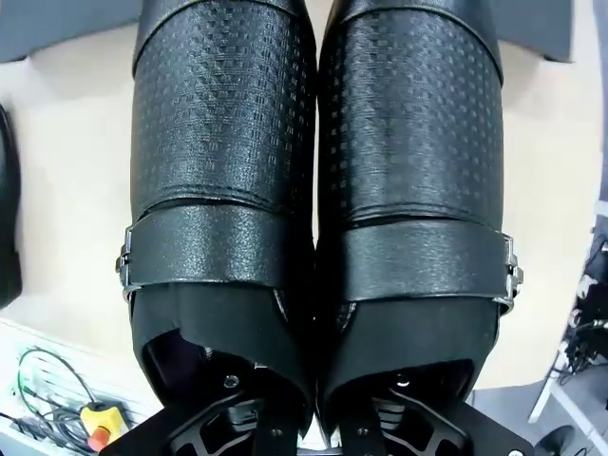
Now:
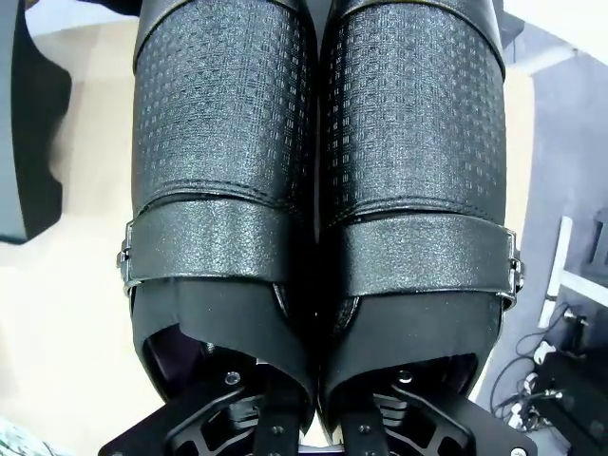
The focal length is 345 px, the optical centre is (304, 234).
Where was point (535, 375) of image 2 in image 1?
[579, 311]
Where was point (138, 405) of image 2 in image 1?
hidden
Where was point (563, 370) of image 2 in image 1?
[607, 301]
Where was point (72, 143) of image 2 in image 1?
out of view
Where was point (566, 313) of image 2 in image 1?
[603, 247]
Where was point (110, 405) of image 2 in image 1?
hidden
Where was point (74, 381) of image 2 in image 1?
hidden
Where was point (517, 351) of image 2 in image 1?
hidden
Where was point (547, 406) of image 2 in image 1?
[594, 339]
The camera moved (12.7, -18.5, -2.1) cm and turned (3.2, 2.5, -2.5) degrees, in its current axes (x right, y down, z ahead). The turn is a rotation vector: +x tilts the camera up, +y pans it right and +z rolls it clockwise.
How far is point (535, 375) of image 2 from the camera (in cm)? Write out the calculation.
Same point in image 1: (579, 311)
Lens distortion: too large to triangulate
Depth by eye: about 128.8 cm
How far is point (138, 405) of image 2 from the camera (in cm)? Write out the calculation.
Same point in image 1: hidden, so can't triangulate
Depth by eye: about 34.5 cm
